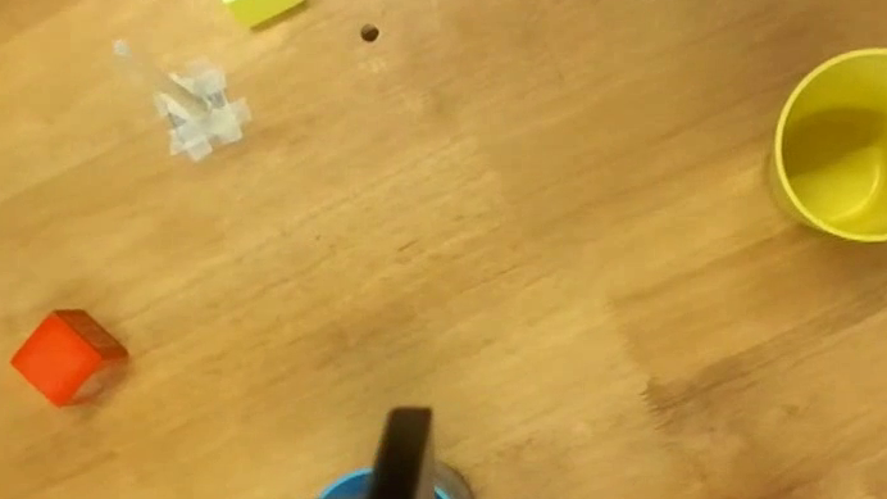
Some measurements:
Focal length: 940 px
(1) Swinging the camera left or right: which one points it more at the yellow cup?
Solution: Right
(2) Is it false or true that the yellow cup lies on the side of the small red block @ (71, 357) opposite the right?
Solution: False
